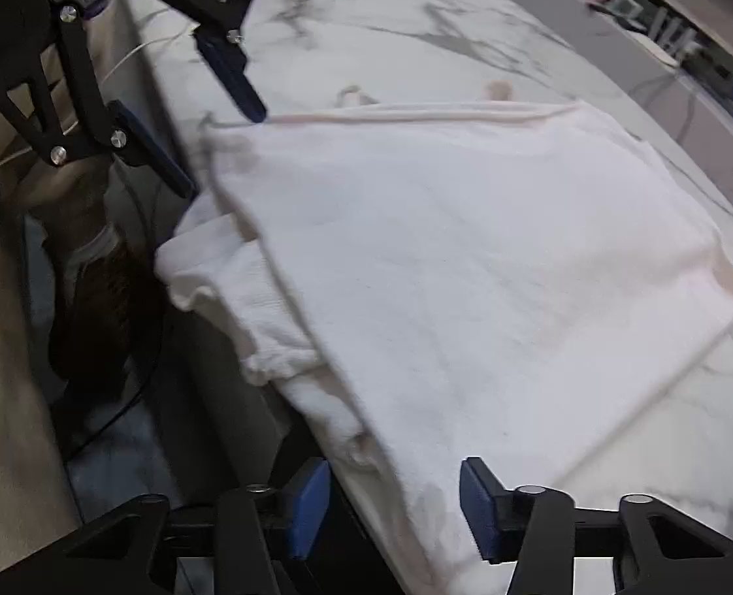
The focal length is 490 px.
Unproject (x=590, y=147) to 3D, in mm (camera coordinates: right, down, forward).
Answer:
(202, -143, 402)

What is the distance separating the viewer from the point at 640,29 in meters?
1.414

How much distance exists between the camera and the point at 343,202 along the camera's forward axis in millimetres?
257

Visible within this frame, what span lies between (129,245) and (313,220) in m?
0.345

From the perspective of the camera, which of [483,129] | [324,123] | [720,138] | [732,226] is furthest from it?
[720,138]

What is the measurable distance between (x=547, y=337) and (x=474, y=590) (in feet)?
0.441

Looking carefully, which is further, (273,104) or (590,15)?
(590,15)

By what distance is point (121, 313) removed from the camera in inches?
19.59

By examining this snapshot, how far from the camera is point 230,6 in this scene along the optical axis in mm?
194

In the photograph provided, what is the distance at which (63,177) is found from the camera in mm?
354

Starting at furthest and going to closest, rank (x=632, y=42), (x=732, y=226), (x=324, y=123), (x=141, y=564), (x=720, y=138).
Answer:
(x=632, y=42), (x=720, y=138), (x=732, y=226), (x=324, y=123), (x=141, y=564)

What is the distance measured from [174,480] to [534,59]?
2.129ft

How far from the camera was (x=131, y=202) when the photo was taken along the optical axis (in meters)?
0.472

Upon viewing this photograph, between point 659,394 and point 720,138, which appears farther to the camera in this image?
point 720,138

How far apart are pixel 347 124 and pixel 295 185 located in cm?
7.6

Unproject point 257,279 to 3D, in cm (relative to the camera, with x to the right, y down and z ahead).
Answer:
(-4.8, -0.8, 21.2)

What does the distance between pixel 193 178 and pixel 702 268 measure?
1.301 ft

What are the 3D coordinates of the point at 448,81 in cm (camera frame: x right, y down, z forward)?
(6.8, -18.8, 39.1)

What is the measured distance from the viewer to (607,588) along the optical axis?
15.9 centimetres

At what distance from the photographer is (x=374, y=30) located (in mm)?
422

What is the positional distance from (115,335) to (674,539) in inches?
21.81

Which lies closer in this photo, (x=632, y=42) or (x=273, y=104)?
(x=273, y=104)

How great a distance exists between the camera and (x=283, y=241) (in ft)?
0.755
